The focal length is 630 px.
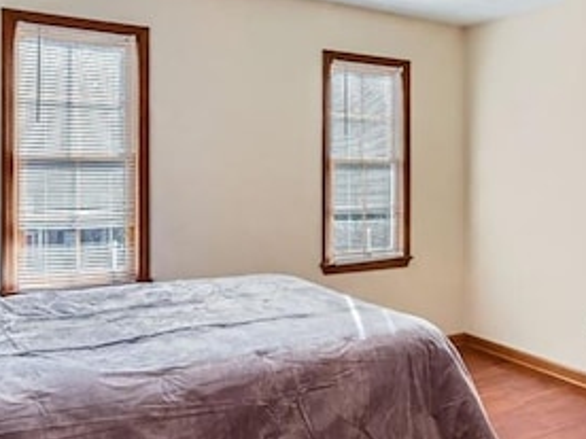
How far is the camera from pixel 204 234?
12.8ft

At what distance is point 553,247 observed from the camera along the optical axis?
13.9 ft

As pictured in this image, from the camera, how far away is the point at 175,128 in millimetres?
3768

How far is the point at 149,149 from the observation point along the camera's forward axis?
12.1ft

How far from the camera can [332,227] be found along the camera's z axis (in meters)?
4.44

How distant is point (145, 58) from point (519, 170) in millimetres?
2673

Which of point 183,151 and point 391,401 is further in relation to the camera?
point 183,151

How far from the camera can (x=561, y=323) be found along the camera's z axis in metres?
4.20

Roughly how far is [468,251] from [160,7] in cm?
294

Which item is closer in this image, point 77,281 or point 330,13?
point 77,281

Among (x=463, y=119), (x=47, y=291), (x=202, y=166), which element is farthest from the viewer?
(x=463, y=119)

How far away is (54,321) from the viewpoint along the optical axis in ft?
8.29

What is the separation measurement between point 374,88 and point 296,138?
81cm

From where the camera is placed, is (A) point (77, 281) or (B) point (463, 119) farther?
(B) point (463, 119)

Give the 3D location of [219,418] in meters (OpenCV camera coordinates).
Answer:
(-0.21, 0.58, 1.91)

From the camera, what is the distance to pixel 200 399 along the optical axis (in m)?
1.89

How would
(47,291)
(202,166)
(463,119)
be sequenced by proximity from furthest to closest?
(463,119) > (202,166) > (47,291)

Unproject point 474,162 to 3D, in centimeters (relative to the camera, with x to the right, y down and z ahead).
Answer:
(142, -45, 485)

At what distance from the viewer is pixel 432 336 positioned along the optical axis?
2.38 metres

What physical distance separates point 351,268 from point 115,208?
169 centimetres

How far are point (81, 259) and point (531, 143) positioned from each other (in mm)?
3034

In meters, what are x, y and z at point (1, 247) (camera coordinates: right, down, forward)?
(-1.50, 0.13, 3.37)

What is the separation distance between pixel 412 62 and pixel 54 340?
337cm
